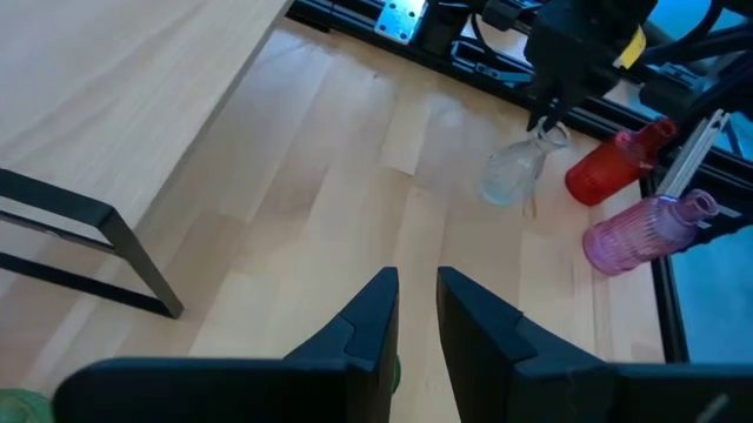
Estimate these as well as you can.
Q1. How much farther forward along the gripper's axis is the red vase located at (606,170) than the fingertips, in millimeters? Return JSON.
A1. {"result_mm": 349}

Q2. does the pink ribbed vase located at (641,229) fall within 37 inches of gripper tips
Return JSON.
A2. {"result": true}

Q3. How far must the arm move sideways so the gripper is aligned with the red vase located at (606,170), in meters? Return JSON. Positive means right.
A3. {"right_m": 0.260}

